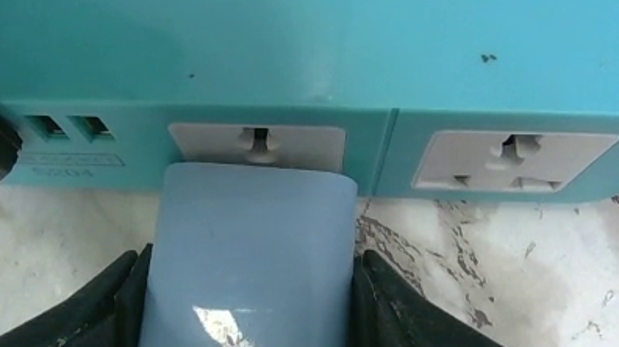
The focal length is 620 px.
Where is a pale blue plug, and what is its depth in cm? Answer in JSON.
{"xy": [250, 277], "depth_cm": 11.7}
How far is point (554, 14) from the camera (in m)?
0.107
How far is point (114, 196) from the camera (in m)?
0.160
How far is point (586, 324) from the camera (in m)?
0.148
